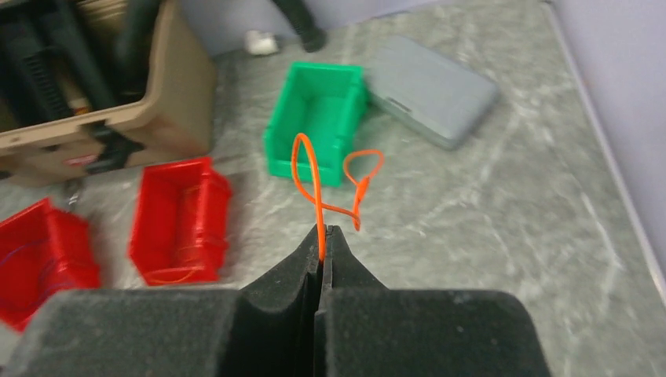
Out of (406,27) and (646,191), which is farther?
(406,27)

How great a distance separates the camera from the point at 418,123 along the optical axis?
19.85 inches

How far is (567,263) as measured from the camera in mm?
431

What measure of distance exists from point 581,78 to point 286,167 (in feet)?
1.575

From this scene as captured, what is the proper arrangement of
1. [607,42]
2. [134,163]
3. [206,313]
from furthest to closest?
[134,163]
[607,42]
[206,313]

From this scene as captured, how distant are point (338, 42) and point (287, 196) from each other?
31.5cm

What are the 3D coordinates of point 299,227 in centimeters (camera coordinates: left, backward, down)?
(6.1, -52.8, 6.2)

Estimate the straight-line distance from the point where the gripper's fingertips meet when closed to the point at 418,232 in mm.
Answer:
360

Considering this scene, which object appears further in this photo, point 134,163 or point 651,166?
point 134,163

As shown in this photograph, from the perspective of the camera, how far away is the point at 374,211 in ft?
1.676

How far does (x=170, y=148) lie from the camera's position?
0.570 meters

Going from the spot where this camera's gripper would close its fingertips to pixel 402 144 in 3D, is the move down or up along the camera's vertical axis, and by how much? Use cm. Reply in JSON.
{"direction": "up", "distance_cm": 8.7}

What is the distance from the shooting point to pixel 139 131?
19.39 inches

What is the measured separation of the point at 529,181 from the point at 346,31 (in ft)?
1.387

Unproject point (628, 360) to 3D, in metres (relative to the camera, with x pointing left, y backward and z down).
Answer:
(-0.329, -0.384, 0.197)

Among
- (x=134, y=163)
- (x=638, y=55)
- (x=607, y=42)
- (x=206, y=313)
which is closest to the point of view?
(x=206, y=313)

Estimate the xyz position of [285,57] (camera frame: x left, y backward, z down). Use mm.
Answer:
(104, -660, -251)

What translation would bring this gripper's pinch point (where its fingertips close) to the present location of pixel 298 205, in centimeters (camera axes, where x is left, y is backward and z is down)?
(5.8, -39.1, 1.0)

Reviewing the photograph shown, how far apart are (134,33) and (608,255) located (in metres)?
0.755

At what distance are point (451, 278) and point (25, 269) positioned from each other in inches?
27.31

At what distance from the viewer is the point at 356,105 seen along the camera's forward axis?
1.681 ft

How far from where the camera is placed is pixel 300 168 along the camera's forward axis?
515 millimetres

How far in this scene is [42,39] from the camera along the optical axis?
56.2cm

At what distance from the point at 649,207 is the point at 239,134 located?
0.626 m

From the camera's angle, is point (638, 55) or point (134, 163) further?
point (134, 163)

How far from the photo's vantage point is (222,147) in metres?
0.615

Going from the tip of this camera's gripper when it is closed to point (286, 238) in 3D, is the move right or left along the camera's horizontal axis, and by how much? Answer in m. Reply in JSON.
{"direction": "left", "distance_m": 0.076}
